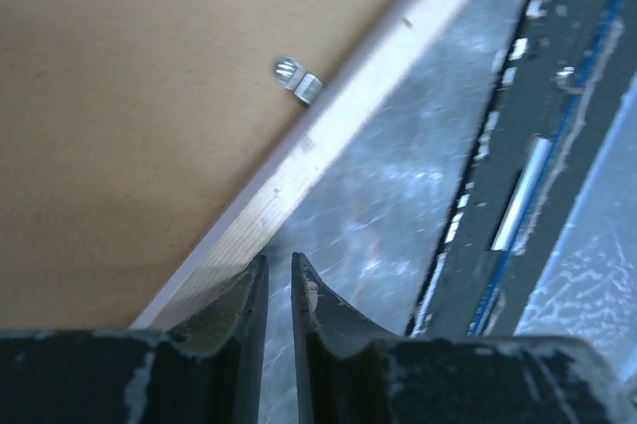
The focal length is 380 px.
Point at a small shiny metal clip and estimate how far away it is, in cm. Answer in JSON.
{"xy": [299, 81], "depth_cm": 12.8}
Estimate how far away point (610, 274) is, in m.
0.34
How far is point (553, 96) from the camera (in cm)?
19.7
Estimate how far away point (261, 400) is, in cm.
18.5
